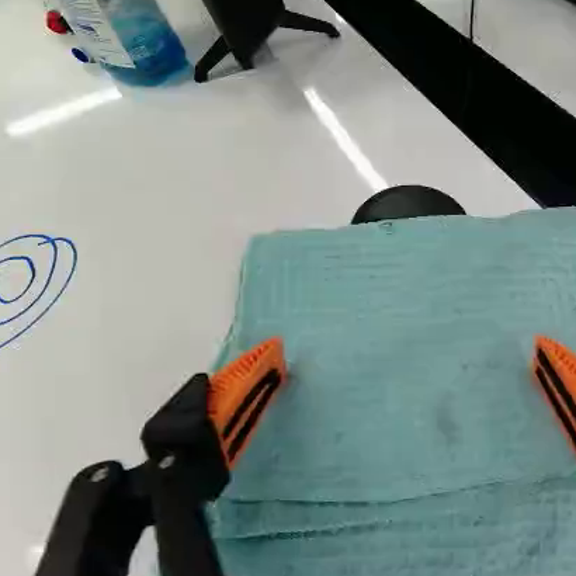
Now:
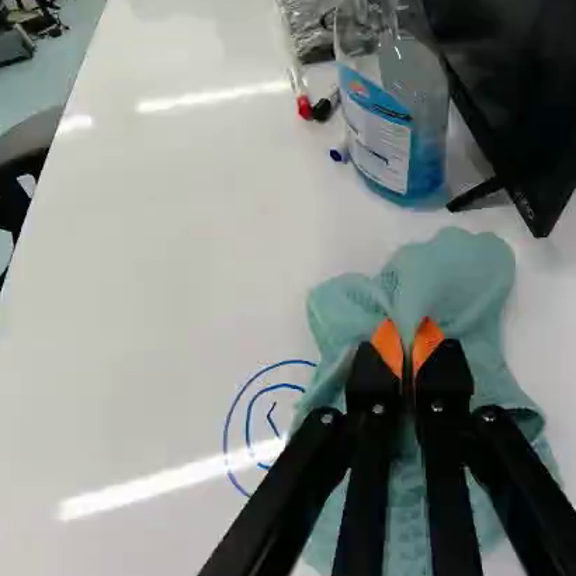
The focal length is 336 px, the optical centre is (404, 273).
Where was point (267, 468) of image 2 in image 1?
out of view
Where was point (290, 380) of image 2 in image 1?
[13, 252]
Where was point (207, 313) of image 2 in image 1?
out of view
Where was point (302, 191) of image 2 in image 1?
[44, 95]
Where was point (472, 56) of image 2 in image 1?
out of view
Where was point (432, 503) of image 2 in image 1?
on the gripper
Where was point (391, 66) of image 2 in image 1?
out of view
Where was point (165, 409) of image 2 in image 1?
out of view
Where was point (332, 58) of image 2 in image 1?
out of view
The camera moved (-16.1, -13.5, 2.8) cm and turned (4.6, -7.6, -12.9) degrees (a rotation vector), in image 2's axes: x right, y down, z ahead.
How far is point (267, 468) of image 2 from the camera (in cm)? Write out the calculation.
Same point in image 1: out of view, so can't triangulate
Depth by eye ≈ 22.1 cm
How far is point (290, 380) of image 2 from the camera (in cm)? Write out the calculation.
Same point in image 1: (13, 252)
Lens distortion: too large to triangulate
Depth by eye ≈ 25.2 cm
